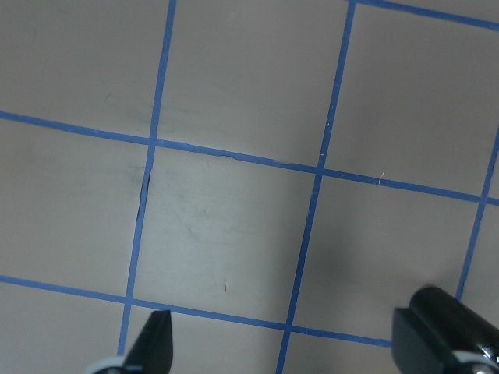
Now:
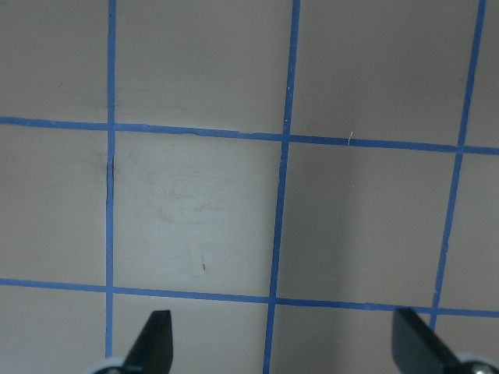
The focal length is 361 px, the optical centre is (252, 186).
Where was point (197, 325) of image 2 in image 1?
[211, 345]
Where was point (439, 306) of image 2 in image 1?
hidden
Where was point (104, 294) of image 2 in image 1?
[122, 305]
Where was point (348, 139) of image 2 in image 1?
[379, 179]
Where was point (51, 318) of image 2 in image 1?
[65, 324]
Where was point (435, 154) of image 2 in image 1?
[459, 202]
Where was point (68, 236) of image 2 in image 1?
[94, 244]
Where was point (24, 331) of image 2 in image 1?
[36, 335]
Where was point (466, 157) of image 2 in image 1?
[488, 208]
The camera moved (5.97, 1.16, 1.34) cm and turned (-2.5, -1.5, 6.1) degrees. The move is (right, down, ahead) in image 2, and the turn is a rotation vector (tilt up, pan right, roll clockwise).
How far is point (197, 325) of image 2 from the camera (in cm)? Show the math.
In image 1: (211, 345)
Lens distortion: small
Corrected for the turn = (211, 345) rotated by (2.5, 1.5, -6.1) degrees = (237, 329)
Disparity in x = 237 - 197 = 40 px
Pixels from centre = 237 - 252 = -15 px
Depth = (focal length * move right - pixels from centre * move ahead) / disparity = (361 * 5.97 - (-15) * 1.34) / 40 = (2155.17 - (-20.1)) / 40 = 2175.27 / 40 = 54.4 cm
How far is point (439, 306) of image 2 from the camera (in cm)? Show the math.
In image 1: hidden, so can't triangulate
Estimated depth: about 53.0 cm
